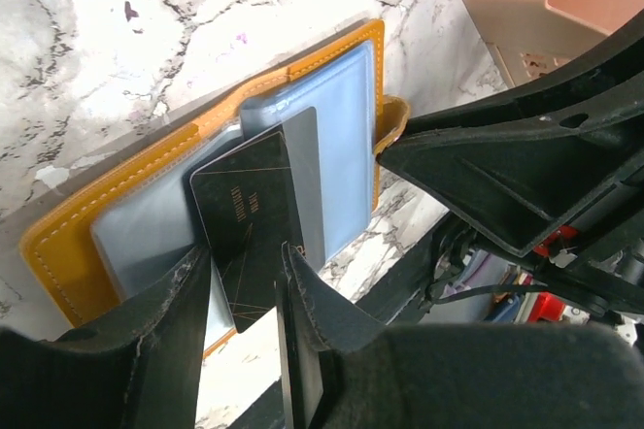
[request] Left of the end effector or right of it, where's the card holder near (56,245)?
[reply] left
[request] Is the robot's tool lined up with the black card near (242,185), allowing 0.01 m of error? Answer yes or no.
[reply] no
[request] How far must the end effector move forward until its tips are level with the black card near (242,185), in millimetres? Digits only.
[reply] 13
